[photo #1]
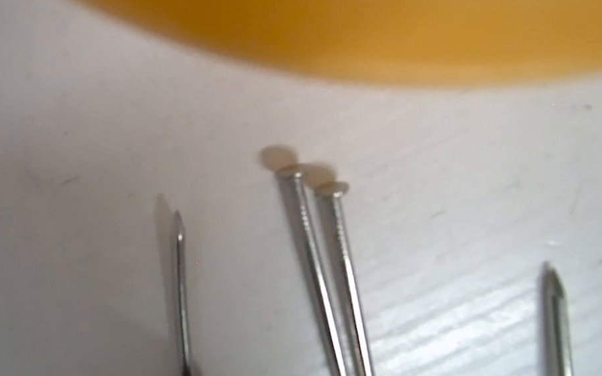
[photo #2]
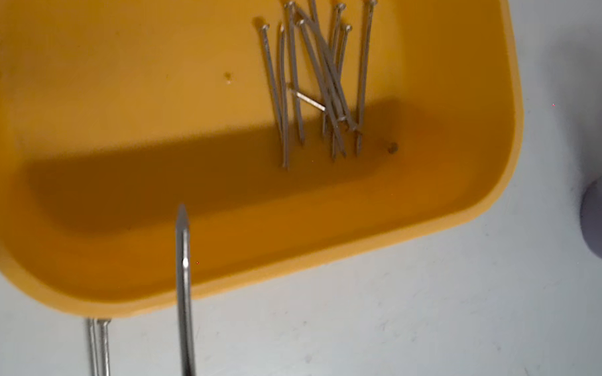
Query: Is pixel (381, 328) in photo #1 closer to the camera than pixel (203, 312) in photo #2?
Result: Yes.
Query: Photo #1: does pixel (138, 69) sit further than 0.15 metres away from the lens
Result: No.
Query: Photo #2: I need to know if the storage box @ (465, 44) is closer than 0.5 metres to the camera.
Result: Yes.
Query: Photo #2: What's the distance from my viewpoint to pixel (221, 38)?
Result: 0.225 metres.
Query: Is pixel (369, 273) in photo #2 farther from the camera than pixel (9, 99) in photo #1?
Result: Yes.
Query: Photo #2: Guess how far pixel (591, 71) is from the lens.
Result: 0.380 metres.
